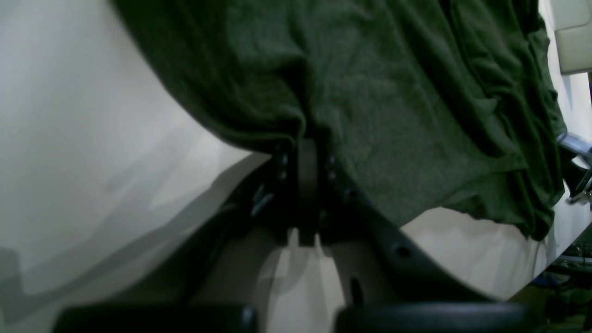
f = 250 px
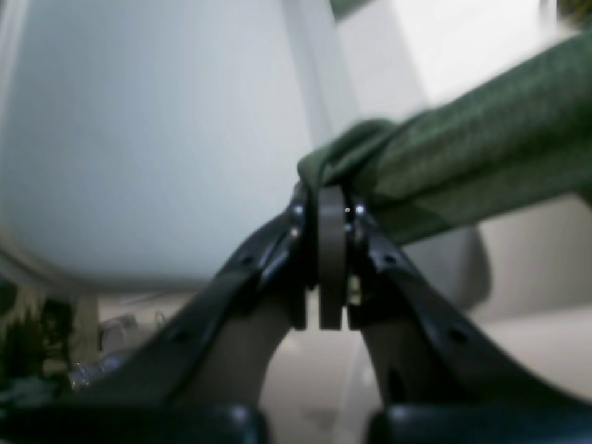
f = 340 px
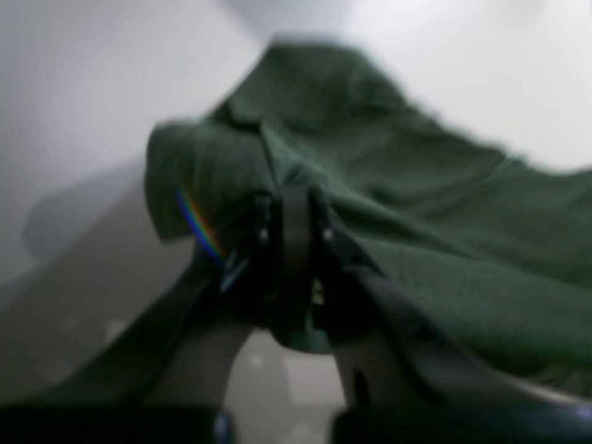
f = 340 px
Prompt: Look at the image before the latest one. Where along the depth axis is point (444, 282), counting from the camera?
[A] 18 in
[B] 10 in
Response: A

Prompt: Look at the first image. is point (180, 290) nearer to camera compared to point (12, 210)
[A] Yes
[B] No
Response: A

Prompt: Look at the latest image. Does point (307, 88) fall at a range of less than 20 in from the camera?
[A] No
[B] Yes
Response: B

